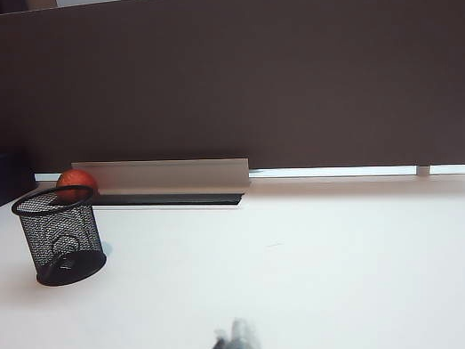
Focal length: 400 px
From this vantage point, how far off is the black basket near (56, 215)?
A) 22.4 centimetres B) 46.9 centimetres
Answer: B
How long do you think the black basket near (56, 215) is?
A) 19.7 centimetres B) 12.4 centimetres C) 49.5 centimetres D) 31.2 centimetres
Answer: B
